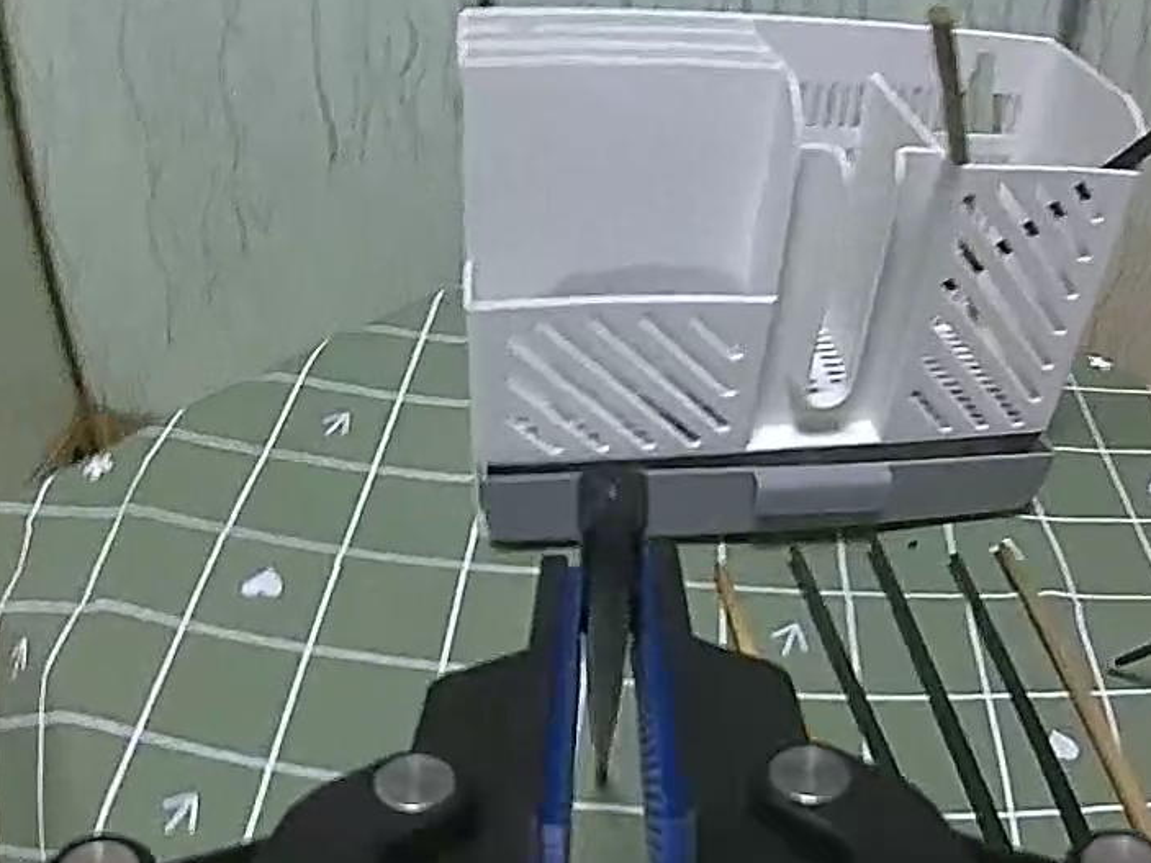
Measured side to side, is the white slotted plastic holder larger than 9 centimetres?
yes
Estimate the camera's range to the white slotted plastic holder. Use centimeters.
33.6
